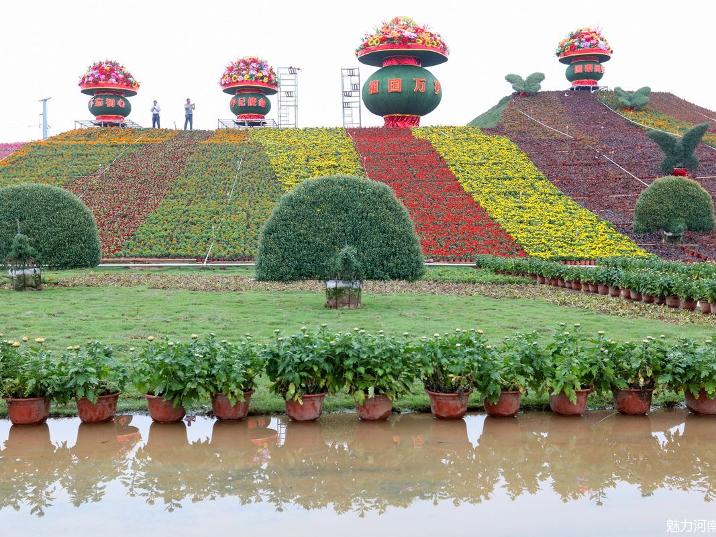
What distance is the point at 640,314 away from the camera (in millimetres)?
11423

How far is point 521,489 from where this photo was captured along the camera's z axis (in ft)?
14.0

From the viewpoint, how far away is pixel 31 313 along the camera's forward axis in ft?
34.2

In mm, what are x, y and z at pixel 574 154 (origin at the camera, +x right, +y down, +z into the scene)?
(9605, -5043, 30443)

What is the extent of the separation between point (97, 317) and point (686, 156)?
23879 mm

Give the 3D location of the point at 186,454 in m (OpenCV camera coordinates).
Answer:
(-1.22, 1.32, 4.85)

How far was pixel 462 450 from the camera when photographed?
4983 mm

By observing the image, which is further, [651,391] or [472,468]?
[651,391]

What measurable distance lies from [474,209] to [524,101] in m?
20.2

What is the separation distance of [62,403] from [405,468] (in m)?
2.91

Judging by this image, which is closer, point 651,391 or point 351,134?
point 651,391

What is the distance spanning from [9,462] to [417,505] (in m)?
2.82

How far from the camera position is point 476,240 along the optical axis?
70.4ft

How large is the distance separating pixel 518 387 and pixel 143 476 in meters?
3.05

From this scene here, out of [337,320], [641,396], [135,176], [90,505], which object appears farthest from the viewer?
[135,176]

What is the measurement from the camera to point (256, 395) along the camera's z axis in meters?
6.25

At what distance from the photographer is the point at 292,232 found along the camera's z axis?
38.7ft

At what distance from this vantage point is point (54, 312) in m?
10.5

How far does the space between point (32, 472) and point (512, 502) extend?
3.09 meters

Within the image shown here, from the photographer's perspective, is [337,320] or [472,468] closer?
[472,468]

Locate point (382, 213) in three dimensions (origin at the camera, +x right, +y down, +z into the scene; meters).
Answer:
(0.42, -0.96, 12.02)

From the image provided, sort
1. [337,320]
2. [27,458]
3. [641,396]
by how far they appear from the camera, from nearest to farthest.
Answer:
[27,458] → [641,396] → [337,320]

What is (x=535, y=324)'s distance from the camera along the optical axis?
33.0 ft
